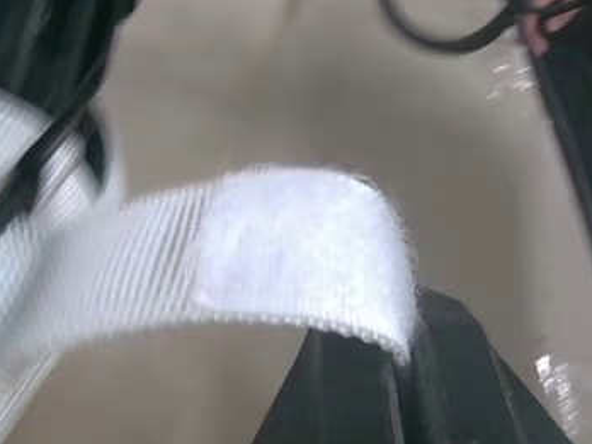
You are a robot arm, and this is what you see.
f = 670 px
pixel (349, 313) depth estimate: 7 cm.
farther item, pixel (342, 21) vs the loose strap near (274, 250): Pixel (342, 21).
